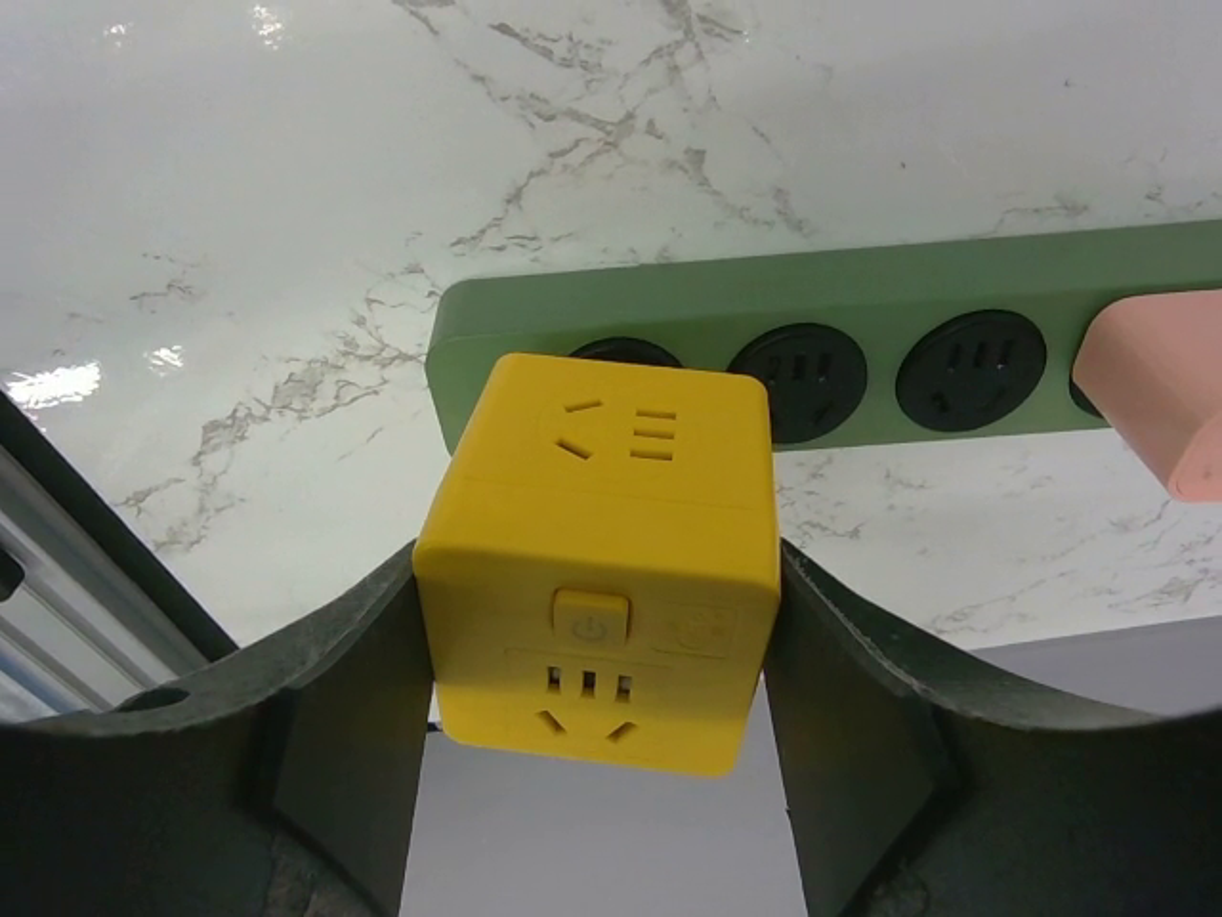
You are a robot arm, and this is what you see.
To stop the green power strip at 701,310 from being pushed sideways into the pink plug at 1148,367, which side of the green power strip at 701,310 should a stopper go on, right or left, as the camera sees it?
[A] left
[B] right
B
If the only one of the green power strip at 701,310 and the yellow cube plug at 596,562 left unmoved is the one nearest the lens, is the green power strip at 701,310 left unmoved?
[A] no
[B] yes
A
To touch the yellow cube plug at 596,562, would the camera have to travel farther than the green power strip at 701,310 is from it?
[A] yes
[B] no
B
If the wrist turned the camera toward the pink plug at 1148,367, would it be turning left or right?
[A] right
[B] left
A
